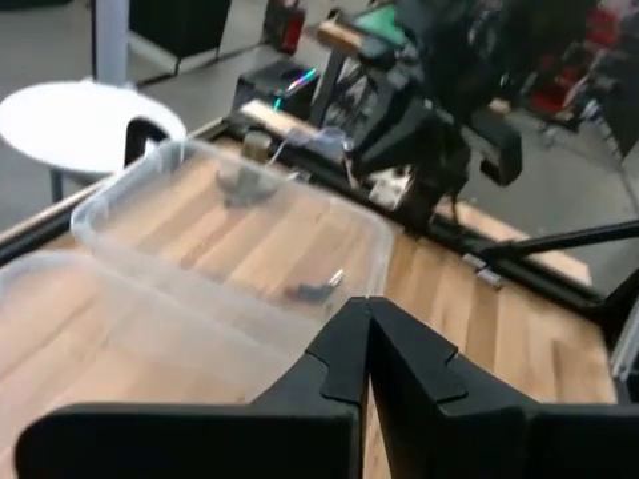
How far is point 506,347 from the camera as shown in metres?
0.599

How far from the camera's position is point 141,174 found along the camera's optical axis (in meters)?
0.414

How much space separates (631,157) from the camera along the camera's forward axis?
4041 millimetres

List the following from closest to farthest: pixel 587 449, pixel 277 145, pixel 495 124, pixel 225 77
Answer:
pixel 587 449, pixel 495 124, pixel 277 145, pixel 225 77

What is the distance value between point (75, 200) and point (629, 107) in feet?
15.871

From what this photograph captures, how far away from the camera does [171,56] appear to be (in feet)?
10.310

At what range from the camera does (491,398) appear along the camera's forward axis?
0.191ft

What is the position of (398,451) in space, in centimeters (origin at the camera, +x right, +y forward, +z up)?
(1.4, 7.7, -3.9)

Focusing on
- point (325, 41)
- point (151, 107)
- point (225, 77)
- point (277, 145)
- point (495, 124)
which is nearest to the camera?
point (495, 124)

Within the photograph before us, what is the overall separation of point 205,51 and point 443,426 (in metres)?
3.652

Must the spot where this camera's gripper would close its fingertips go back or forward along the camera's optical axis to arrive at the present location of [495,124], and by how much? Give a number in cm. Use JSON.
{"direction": "forward", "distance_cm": 18.6}

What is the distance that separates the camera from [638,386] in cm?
71.8

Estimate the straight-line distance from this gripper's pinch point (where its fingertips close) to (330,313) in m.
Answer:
0.440

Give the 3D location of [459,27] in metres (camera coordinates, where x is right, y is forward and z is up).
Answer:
(0.096, 0.292, 0.146)

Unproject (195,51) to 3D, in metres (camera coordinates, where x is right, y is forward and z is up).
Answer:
(-0.913, 3.194, 1.384)

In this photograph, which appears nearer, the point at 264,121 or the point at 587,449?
the point at 587,449

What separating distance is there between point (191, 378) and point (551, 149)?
4.826 metres

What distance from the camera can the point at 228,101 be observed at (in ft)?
9.808

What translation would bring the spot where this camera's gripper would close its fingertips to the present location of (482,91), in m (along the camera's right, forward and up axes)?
(0.107, 0.207, 0.130)

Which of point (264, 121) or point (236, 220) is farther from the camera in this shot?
point (264, 121)

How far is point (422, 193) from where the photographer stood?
2.324ft

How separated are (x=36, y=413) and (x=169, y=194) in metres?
0.332

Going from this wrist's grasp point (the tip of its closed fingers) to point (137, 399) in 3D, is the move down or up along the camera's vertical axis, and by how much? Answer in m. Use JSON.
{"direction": "down", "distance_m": 0.127}

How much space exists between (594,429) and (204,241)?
1.855 feet

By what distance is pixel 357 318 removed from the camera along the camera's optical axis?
0.295 feet

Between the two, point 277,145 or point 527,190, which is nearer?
point 277,145

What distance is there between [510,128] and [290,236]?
0.388 metres
